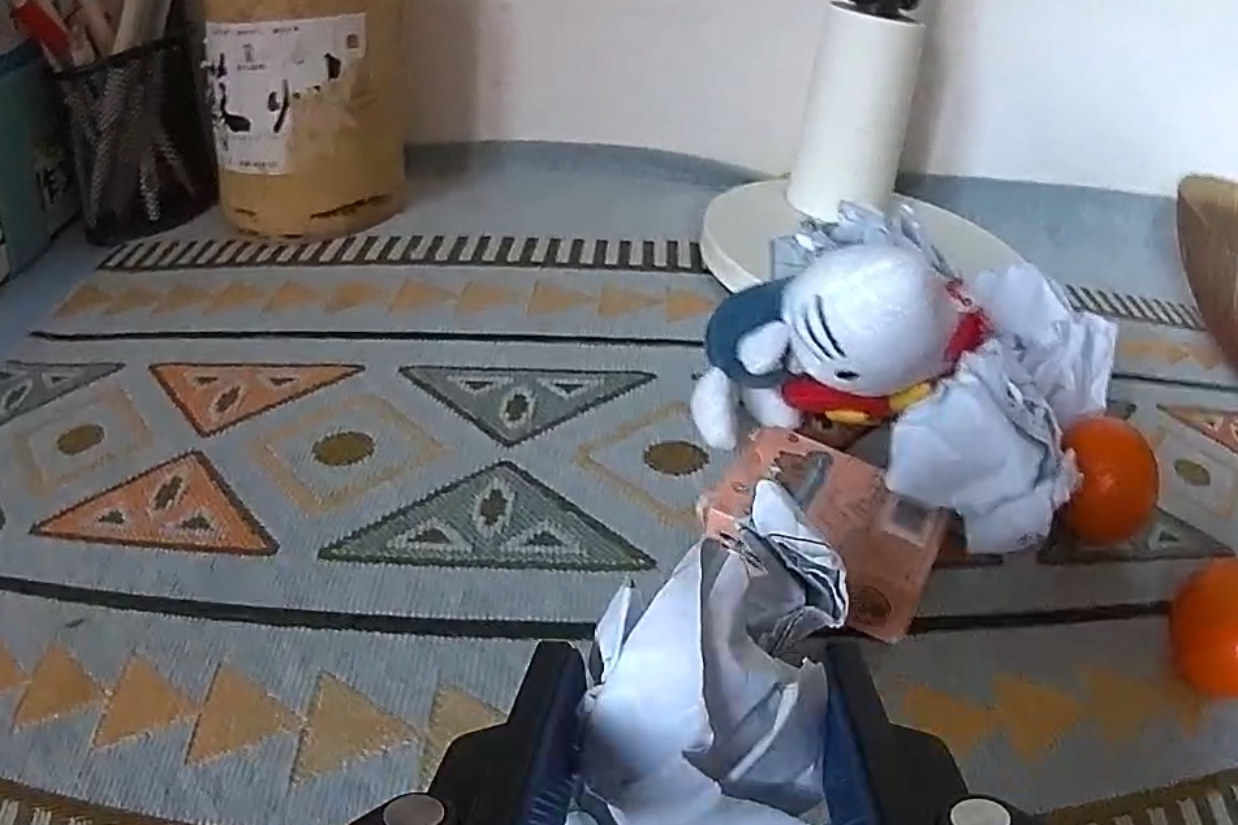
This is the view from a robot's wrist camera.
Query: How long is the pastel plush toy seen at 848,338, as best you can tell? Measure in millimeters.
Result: around 83 millimeters
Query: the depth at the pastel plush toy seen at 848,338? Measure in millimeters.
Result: around 199 millimeters
